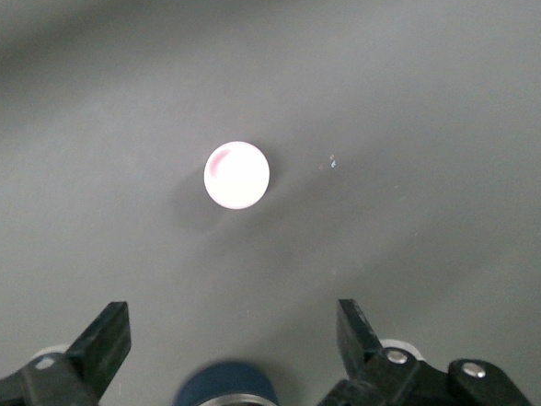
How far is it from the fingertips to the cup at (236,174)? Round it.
Around 0.29 m, I'd say.
